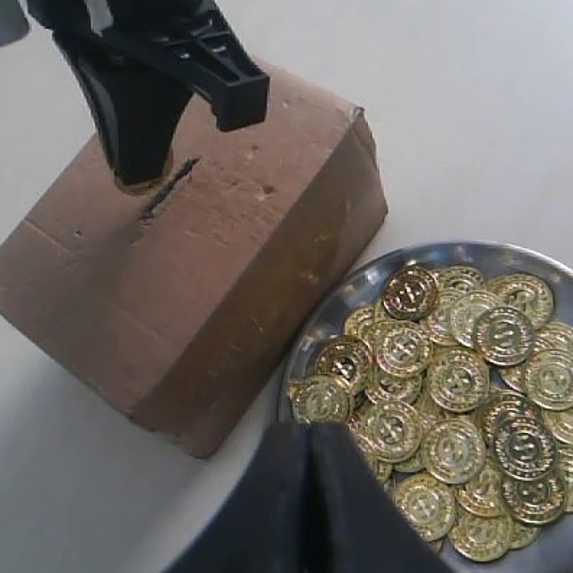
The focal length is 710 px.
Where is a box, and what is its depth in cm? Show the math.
Position in the image: (173, 303)
Edges: (82, 380), (314, 87)
Apparent size = sqrt((314 - 82)^2 + (380 - 87)^2) = 374 px
Real size ≈ 19.3 cm
Depth = focal length * real size / apparent size = 710 * 19.3 / 374 = 36.6 cm
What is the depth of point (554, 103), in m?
0.461
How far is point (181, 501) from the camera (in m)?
0.421
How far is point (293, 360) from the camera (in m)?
0.421
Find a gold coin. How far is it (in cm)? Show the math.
Position in the image: (556, 375)
Edges: (555, 351), (555, 409)
Apparent size = 409 - 351 = 58 px
Real size ≈ 3.1 cm
Depth = focal length * real size / apparent size = 710 * 3.1 / 58 = 37.9 cm
